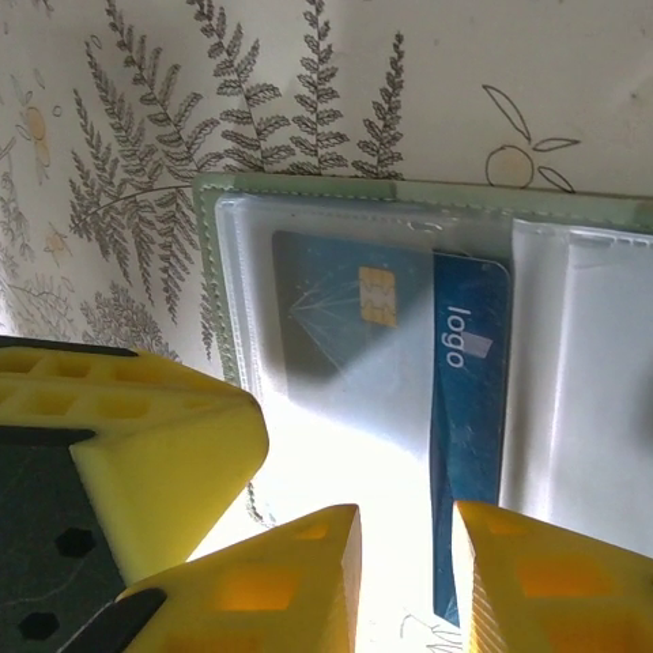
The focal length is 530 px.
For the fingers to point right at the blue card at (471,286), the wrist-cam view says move up.
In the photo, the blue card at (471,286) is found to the right of the gripper.
